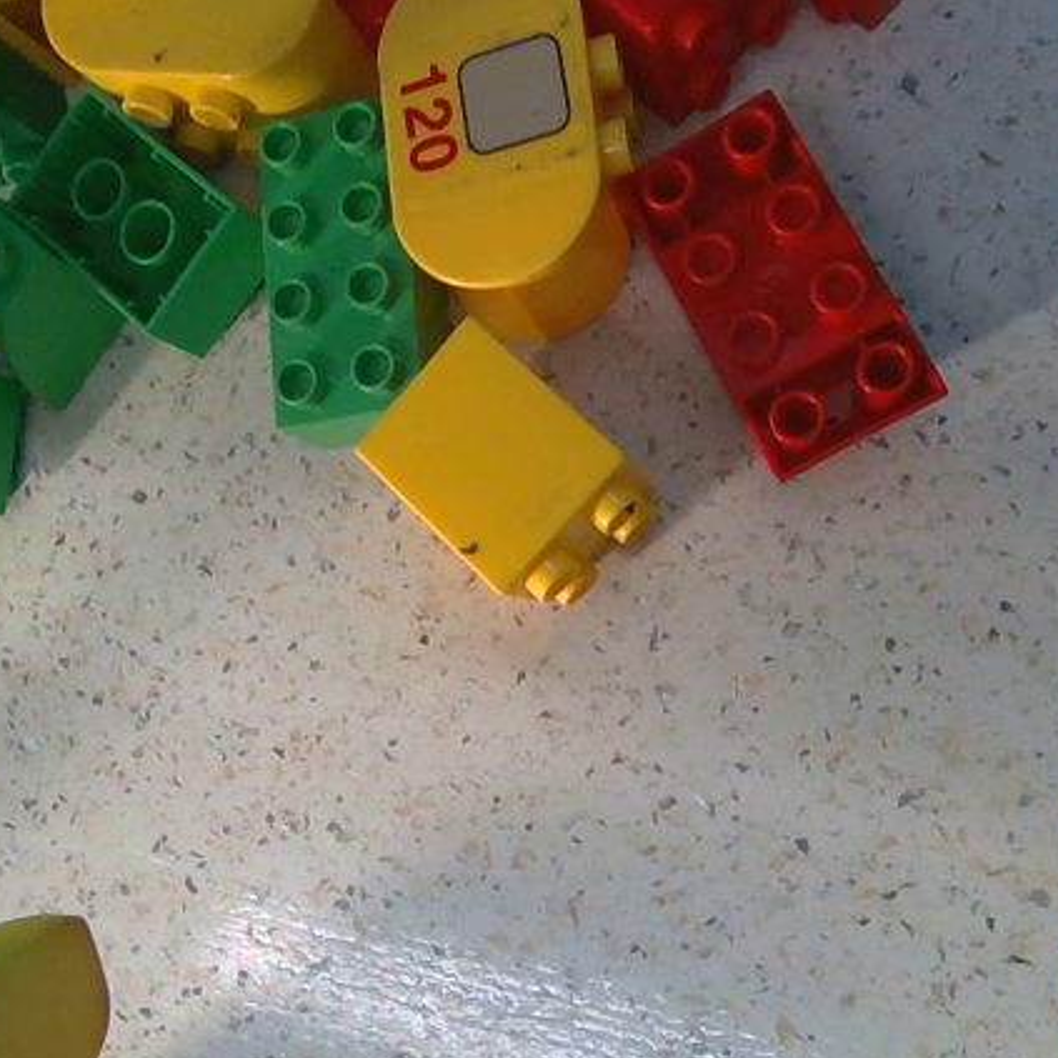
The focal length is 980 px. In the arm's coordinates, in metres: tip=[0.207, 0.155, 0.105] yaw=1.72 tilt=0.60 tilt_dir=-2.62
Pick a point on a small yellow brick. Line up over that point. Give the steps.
Small yellow brick: at (501, 461)
Going straight down, the gripper lands at: (705, 833)
Error right in the picture ≈ -0.029 m
Error up in the picture ≈ 0.066 m
Picture right, in the arm's axes = (cos(yaw), sin(yaw)) = (cos(1.72), sin(1.72)) = (-0.149, 0.989)
Picture up, in the arm's axes = (-sin(yaw), cos(yaw)) = (-0.989, -0.149)
Move = error right × picture right + error up × picture up = -0.029 × (-0.149, 0.989) + 0.066 × (-0.989, -0.149) = (-0.061, -0.039) m
New position = tip + move = (0.207, 0.155) + (-0.061, -0.039) = (0.146, 0.116) m
Distance to move = √((-0.061)² + (-0.039)²) = 0.072 m
Already lined up (within 0.02 m)? 0.072 ≥ 0.02, so no
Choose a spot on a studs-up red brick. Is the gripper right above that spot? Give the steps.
Studs-up red brick: at (781, 283)
Going straight down, the gripper lands at: (705, 833)
Error right in the picture ≈ 0.018 m
Error up in the picture ≈ 0.097 m
Picture right, in the arm's axes = (cos(yaw), sin(yaw)) = (cos(1.72), sin(1.72)) = (-0.149, 0.989)
Picture up, in the arm's axes = (-sin(yaw), cos(yaw)) = (-0.989, -0.149)
Move = error right × picture right + error up × picture up = 0.018 × (-0.149, 0.989) + 0.097 × (-0.989, -0.149) = (-0.099, 0.003) m
New position = tip + move = (0.207, 0.155) + (-0.099, 0.003) = (0.108, 0.158) m
Distance to move = √((-0.099)² + 0.003²) = 0.099 m
Lined up (within 0.02 m)? 0.099 ≥ 0.02, so no
